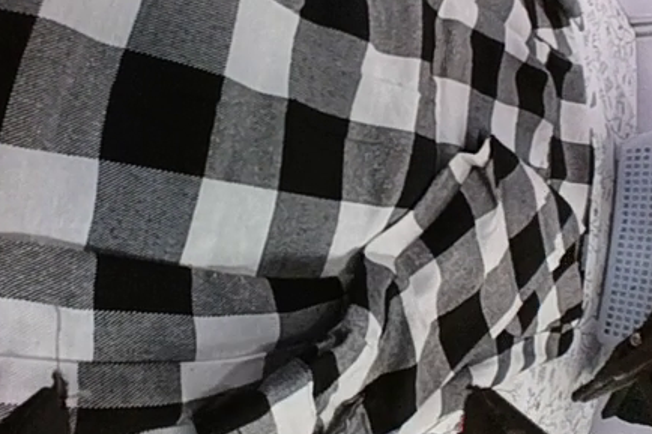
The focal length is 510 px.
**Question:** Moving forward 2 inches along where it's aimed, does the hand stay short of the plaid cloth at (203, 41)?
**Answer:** Yes

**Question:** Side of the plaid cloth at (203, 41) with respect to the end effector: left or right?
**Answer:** Left

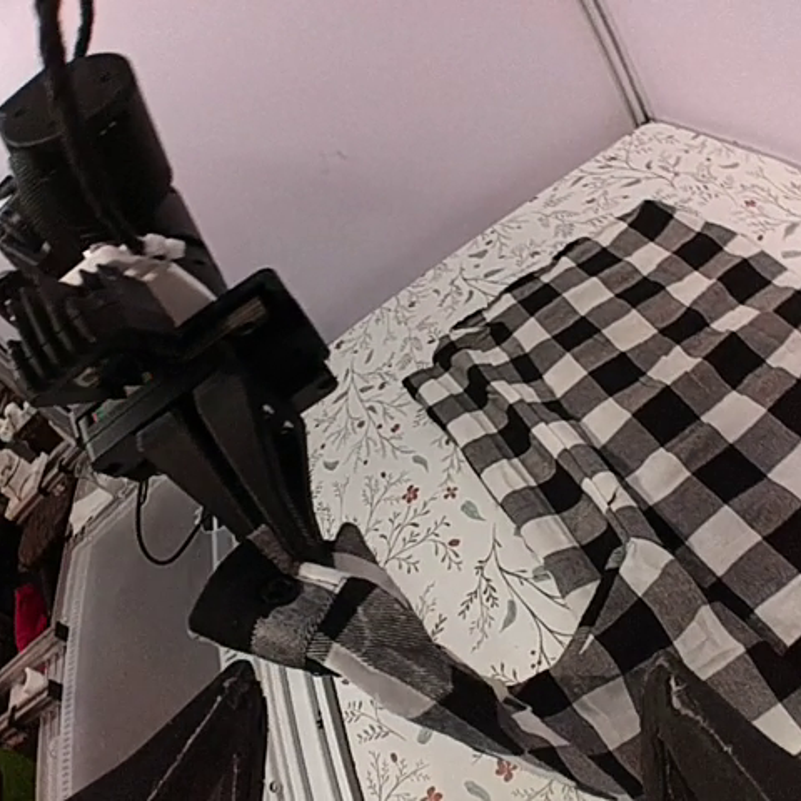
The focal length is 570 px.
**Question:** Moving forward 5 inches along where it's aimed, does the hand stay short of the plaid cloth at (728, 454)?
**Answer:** Yes

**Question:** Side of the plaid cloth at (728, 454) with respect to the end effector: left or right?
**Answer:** Right

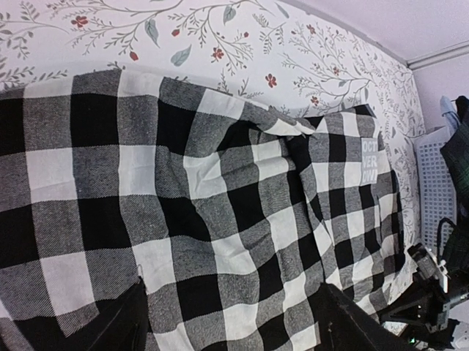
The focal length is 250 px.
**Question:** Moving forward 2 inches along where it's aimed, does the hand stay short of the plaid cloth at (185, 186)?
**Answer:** Yes

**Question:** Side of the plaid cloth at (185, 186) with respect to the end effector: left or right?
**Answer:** Left

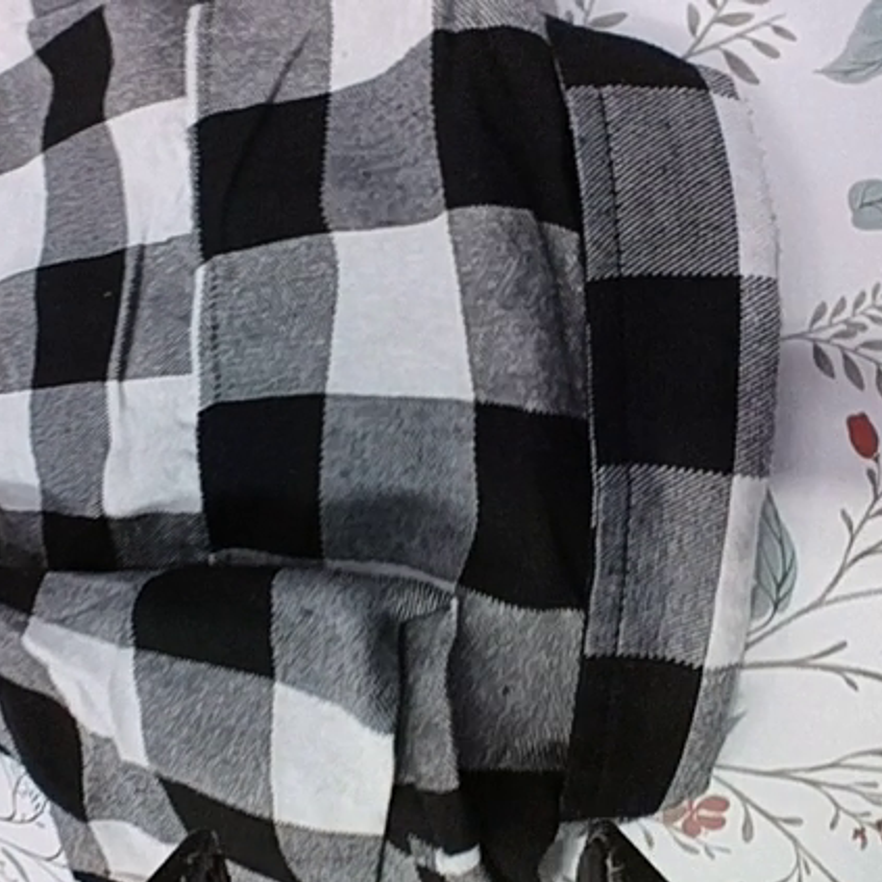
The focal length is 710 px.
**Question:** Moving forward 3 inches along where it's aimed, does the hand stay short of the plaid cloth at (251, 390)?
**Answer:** Yes

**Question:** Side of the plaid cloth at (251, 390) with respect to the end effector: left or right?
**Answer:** Left

